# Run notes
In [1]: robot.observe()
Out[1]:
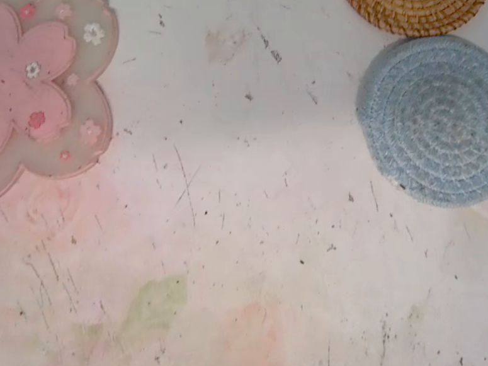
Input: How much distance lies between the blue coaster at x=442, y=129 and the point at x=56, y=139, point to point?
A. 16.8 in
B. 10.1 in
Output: B
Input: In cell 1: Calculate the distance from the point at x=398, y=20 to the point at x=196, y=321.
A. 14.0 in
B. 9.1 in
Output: B
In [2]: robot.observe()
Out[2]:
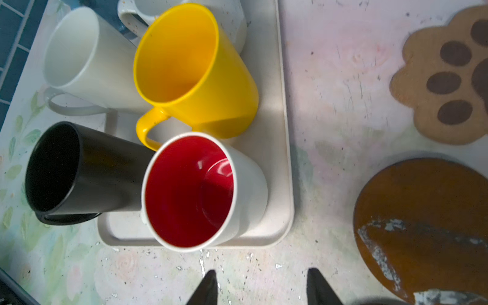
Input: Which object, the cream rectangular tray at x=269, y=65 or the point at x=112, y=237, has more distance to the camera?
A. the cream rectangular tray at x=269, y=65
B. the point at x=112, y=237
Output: B
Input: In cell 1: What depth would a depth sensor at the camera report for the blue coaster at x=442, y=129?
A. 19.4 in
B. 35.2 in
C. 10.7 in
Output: C
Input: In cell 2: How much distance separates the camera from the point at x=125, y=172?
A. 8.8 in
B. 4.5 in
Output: A
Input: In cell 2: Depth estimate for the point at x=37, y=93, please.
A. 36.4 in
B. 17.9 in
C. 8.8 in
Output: B
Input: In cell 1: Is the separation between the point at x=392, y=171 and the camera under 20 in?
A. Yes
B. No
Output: A
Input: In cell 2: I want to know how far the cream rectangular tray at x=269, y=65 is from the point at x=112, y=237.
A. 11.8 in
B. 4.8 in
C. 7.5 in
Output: A
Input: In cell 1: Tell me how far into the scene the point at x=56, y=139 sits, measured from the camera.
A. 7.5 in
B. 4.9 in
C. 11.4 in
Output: C
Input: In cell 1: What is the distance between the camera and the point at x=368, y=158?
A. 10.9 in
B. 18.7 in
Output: A
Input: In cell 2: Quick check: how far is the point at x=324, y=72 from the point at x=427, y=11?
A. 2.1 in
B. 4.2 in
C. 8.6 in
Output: B
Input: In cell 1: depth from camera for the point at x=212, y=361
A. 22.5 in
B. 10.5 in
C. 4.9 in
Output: B
